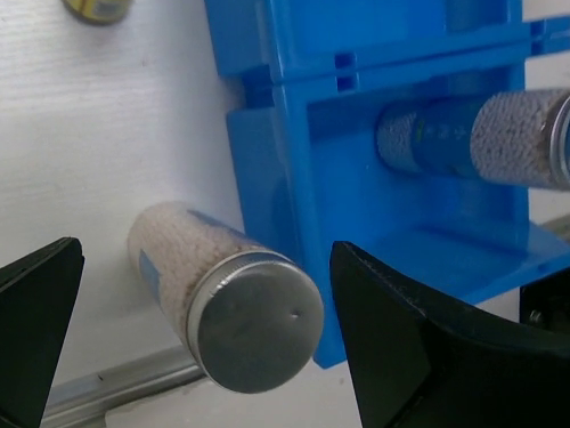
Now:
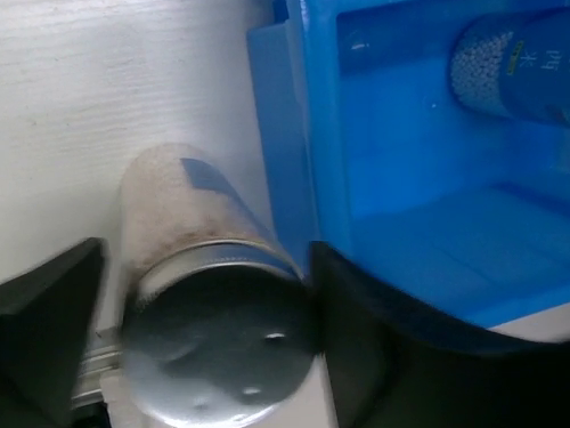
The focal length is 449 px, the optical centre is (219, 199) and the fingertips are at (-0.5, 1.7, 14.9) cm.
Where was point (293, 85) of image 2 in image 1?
[277, 151]
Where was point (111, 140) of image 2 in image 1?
[120, 201]
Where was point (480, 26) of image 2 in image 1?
[394, 109]
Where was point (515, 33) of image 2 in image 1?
[418, 114]
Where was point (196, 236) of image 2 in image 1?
[227, 253]
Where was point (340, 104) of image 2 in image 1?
[312, 163]
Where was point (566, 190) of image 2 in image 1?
[467, 227]
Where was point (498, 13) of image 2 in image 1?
[405, 101]
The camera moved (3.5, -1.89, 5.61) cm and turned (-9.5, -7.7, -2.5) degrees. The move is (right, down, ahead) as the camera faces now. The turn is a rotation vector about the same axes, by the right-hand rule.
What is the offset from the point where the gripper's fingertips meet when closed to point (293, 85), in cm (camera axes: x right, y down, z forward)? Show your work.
Match in image 1: (277, 151)
Lens distortion: small
With the camera's turn undone = (277, 151) rotated by (9.5, 7.7, 2.5) degrees = (347, 75)
Shift in x = 347 − 293 = 54 px
Pixels from centre = 347 − 219 = 128 px
Depth = (focal length × move right − pixels from centre × move ahead) ÷ shift = (449 × 3.5 − 128 × 5.61) ÷ 54 = (1571.5 − 718.08) ÷ 54 = 853.42 ÷ 54 = 15.8 cm
Right of the camera = (x − centre x) × depth ÷ focal length = (293 − 219) × 15.8 ÷ 449 = 2.6 cm
Down from the camera = (y − centre y) × depth ÷ focal length = (85 − 199) × 15.8 ÷ 449 = -4.0 cm
Offset = (right, down, depth) − fingertips = (2.6, -4.0, 15.8) − (-0.5, 1.7, 14.9) = (3.1, -5.7, 0.9) cm
Would the fingertips close on that exact spot? no
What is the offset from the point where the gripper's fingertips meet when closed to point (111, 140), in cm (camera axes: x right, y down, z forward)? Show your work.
Match in image 1: (120, 201)
Lens distortion: small
With the camera's turn undone = (120, 201) rotated by (9.5, 7.7, 2.5) degrees = (183, 124)
Shift in x = 183 − 111 = 72 px
Pixels from centre = 183 − 219 = -36 px
Depth = (focal length × move right − pixels from centre × move ahead) ÷ shift = (449 × 3.5 − (-36) × 5.61) ÷ 72 = (1571.5 − (-201.96)) ÷ 72 = 1773.46 ÷ 72 = 24.6 cm
Right of the camera = (x − centre x) × depth ÷ focal length = (111 − 219) × 24.6 ÷ 449 = -5.9 cm
Down from the camera = (y − centre y) × depth ÷ focal length = (140 − 199) × 24.6 ÷ 449 = -3.2 cm
Offset = (right, down, depth) − fingertips = (-5.9, -3.2, 24.6) − (-0.5, 1.7, 14.9) = (-5.4, -4.9, 9.7) cm
Would the fingertips close on that exact spot? no
